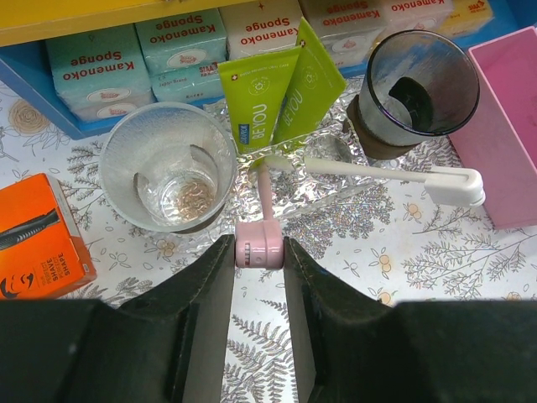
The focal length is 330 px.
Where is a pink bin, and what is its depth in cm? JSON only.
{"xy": [497, 143], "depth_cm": 29.5}
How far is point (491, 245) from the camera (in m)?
0.331
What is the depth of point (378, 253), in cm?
31.9
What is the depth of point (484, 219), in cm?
33.6
